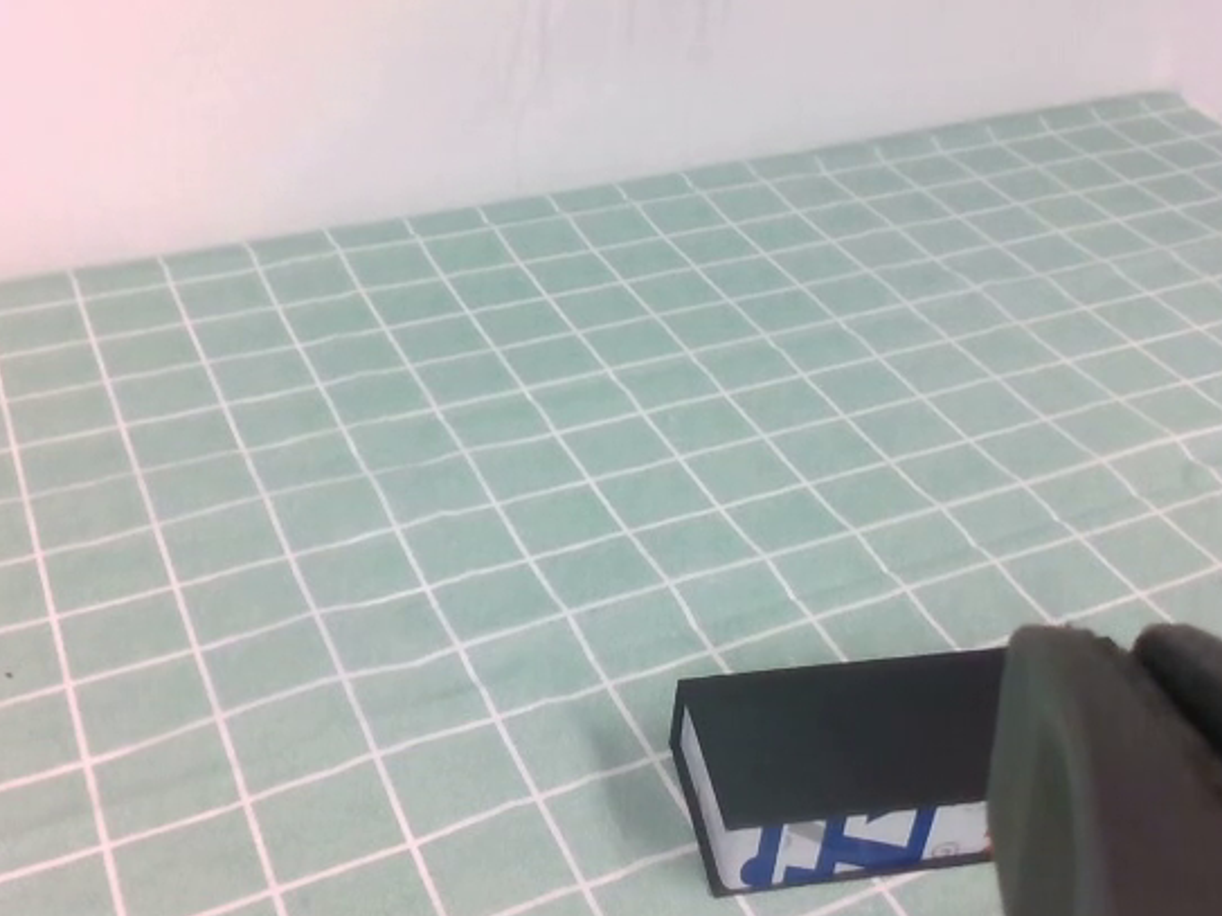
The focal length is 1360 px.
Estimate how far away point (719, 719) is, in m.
0.48
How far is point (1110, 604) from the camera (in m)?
0.59
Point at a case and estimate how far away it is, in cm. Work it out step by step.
Location: (842, 764)
Edges: (833, 665), (855, 876)
Size in pixels = sqrt((855 - 833)**2 + (876 - 665)**2) = 212 px
True size ~ 7.1 cm
Distance = focal length * true size / size in pixels = 1360 * 7.1 / 212 = 45.5 cm
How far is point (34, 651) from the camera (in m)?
0.55
